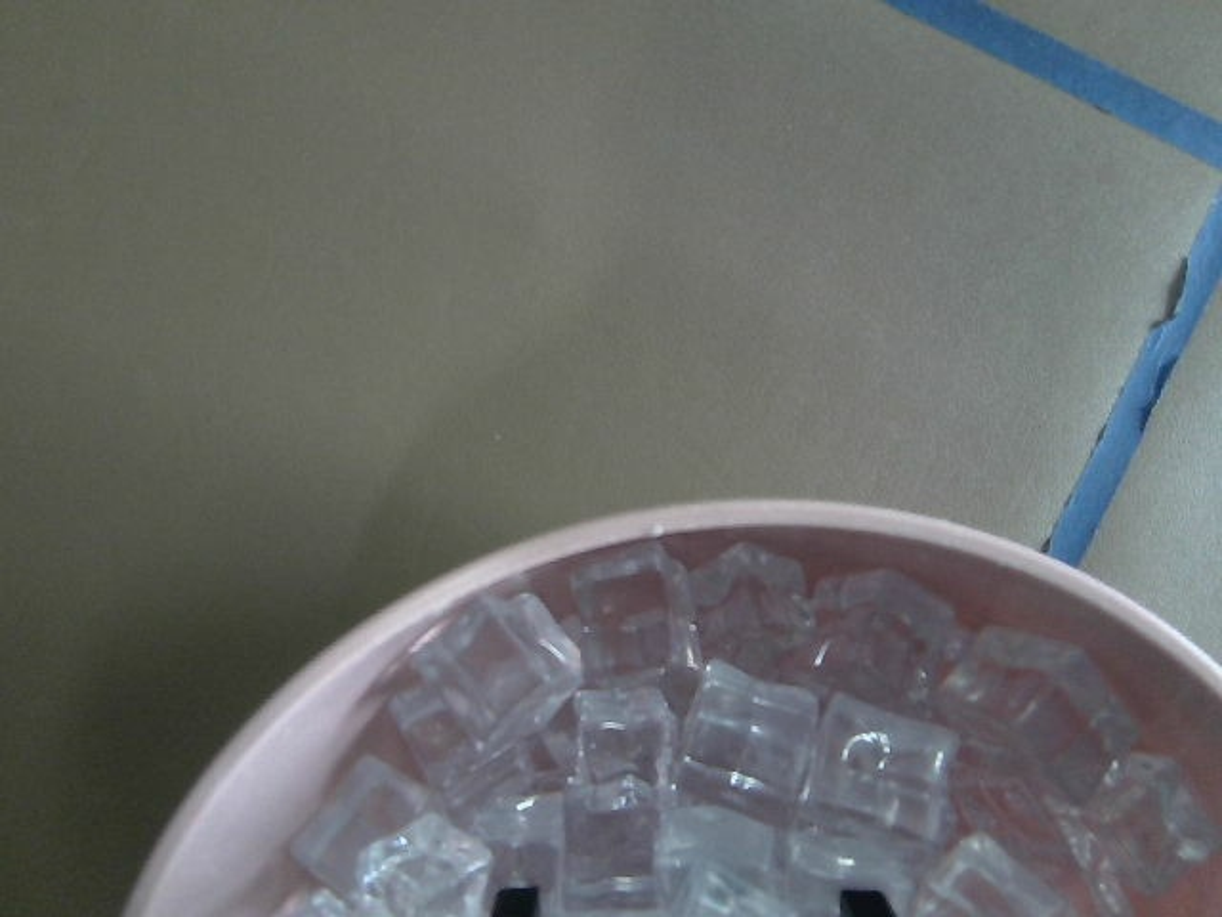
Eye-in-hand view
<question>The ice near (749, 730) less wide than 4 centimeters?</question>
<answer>Yes.</answer>
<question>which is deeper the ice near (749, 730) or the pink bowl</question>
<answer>The ice.</answer>
